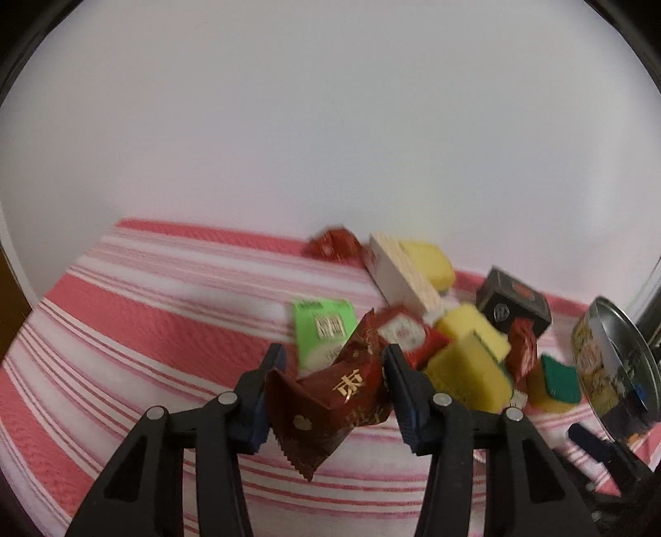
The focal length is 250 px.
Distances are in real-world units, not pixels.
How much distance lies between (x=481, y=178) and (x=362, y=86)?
173 mm

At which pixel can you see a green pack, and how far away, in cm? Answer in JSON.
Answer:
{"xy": [323, 329], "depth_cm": 18.7}

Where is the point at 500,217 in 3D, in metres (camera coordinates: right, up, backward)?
(0.222, 0.087, -0.277)

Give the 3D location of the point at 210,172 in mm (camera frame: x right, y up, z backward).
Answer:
(-156, 142, -278)

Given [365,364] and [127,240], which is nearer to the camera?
[365,364]

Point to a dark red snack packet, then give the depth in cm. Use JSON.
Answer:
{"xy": [330, 396], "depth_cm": 8.4}

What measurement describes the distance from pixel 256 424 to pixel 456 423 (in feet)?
0.205

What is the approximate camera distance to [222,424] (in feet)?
0.207

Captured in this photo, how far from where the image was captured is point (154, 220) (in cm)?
32.8

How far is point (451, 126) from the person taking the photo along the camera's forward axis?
0.717 ft

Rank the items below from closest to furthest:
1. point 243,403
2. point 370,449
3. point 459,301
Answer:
point 243,403 < point 370,449 < point 459,301

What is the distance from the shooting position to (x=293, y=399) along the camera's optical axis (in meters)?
0.083

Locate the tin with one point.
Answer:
(616, 368)

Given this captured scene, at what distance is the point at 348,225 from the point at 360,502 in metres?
0.287

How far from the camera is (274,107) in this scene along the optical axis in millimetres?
226

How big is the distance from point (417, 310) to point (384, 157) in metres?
0.169

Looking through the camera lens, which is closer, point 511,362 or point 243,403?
point 243,403

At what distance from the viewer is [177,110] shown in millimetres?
223

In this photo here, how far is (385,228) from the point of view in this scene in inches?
12.18

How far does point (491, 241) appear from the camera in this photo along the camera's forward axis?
30.1 centimetres
